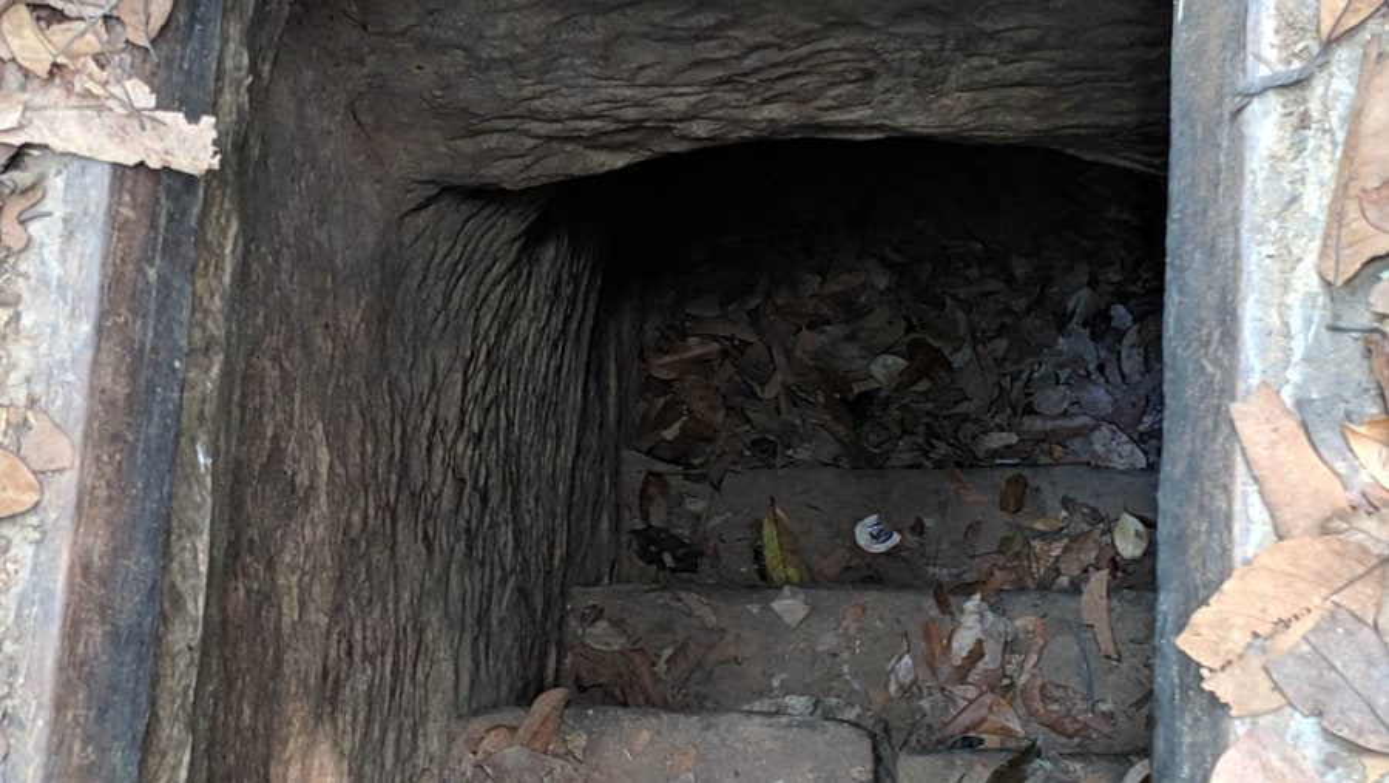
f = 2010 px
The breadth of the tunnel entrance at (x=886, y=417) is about 67 cm.
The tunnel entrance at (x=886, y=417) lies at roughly 219 cm from the camera.
